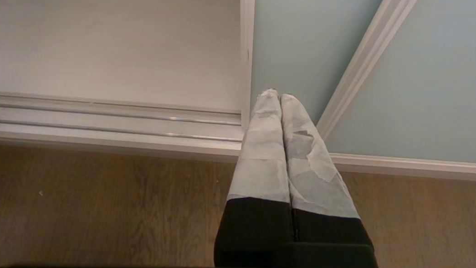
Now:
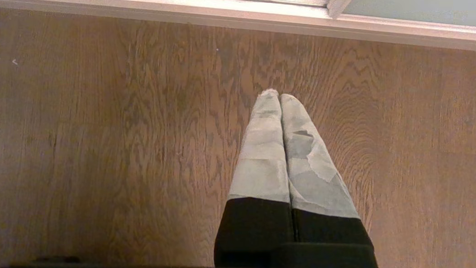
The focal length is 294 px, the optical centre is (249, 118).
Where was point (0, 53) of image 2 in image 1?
[30, 185]
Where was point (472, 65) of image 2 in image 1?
[437, 190]
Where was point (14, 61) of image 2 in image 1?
[40, 193]
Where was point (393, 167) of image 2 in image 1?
out of view
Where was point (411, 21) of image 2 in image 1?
[375, 156]
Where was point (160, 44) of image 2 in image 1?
[168, 177]
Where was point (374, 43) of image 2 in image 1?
[349, 173]
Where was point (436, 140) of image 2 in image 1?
[421, 262]
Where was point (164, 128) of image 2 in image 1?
[165, 255]
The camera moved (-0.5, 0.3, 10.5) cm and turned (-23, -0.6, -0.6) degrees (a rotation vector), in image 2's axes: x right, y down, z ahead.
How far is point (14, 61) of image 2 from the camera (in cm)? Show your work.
Match in image 1: (40, 193)
Lens distortion: small
With the camera's turn undone = (40, 193) rotated by (23, 0.6, 0.6) degrees = (48, 71)
Disparity in x = 48 - 14 = 34 px
Pixels from centre = 48 - 249 = -201 px
Depth = (focal length * move right - pixels from centre * move ahead) / disparity = (294 * (-0.5) - (-201) * 10.5) / 34 = (-147 - (-2110.5)) / 34 = 1963.5 / 34 = 57.8 cm
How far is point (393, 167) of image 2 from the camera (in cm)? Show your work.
Match in image 1: out of view, so can't triangulate
Depth by eye ≈ 58.8 cm
